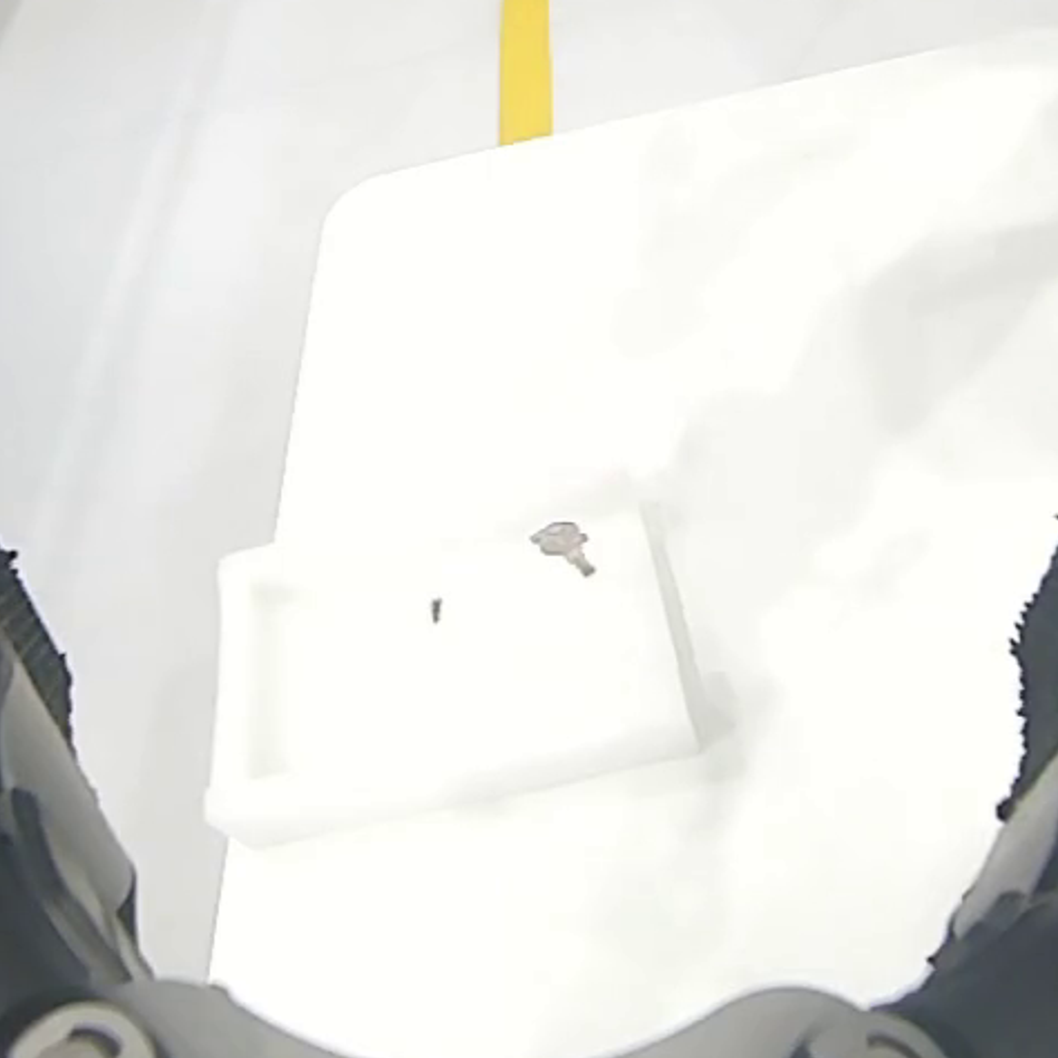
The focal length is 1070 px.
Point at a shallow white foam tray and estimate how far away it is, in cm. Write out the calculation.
Position in the image: (356, 706)
Edge pixels: (217, 705), (669, 618)
Apparent size = √((669 − 217)² + (705 − 618)²) = 460 px
Real size ≈ 25.2 cm
Depth = focal length × real size ÷ apparent size = 1070 × 25.2 ÷ 460 = 58.6 cm
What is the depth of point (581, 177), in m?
0.82
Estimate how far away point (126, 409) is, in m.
1.79
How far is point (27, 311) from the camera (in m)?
2.04
